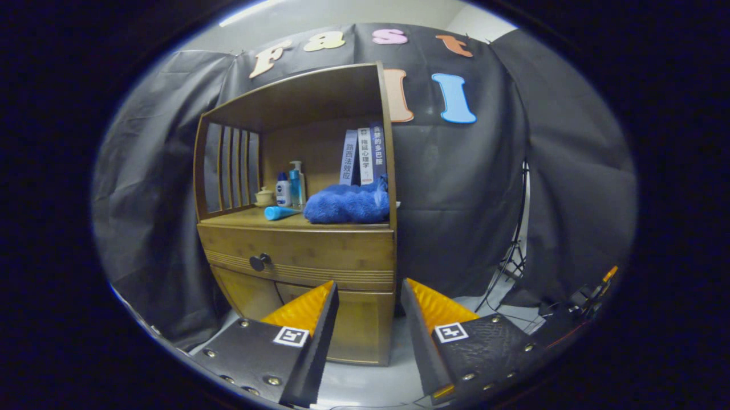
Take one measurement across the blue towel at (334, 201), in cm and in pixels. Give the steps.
Actual size: about 15.8 cm
Edge pixels: (305, 204), (388, 198)
Apparent size = sqrt((388 - 305)^2 + (204 - 198)^2) = 83 px
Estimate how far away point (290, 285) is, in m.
0.372
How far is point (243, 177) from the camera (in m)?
0.607
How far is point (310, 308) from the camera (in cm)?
9.6
